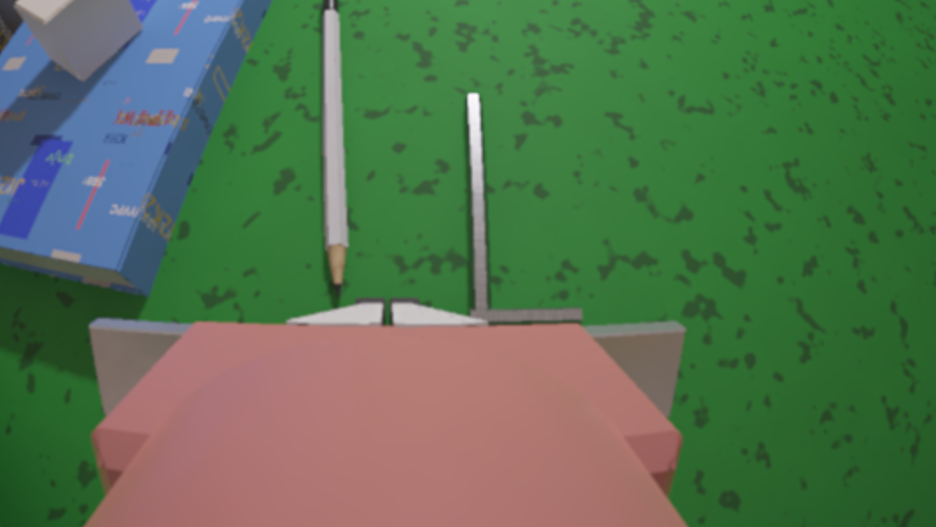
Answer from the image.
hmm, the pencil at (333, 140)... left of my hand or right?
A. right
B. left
B.
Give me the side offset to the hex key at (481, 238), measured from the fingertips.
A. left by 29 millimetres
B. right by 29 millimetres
B.
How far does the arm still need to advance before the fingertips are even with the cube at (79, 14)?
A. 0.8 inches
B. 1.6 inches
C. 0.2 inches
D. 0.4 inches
B.
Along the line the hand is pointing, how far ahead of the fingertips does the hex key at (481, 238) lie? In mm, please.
9 millimetres
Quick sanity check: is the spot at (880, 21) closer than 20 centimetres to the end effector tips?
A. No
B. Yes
A.
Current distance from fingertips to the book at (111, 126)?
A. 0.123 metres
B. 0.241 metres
A.
